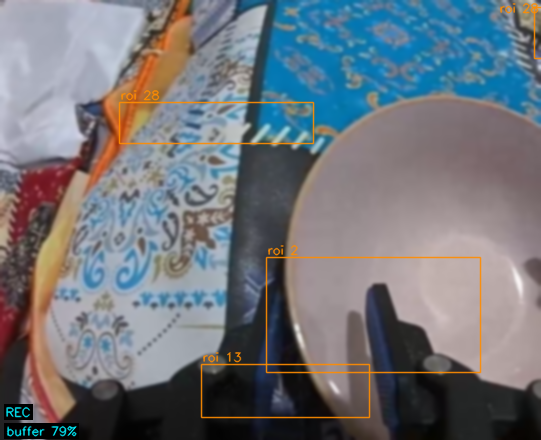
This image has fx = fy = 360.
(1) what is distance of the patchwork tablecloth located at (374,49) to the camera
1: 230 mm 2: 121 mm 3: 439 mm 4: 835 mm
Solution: 1
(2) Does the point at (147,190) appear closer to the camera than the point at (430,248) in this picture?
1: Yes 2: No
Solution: 2
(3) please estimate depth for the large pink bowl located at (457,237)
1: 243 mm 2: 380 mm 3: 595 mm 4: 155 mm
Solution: 4
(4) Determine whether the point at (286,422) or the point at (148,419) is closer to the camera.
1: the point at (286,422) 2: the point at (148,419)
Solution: 2
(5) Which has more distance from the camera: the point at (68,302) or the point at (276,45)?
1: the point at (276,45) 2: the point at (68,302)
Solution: 1
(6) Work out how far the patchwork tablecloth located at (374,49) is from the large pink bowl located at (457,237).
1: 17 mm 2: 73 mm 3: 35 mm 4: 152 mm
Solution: 4
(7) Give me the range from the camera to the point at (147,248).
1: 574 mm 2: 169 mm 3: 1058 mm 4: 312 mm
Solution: 2
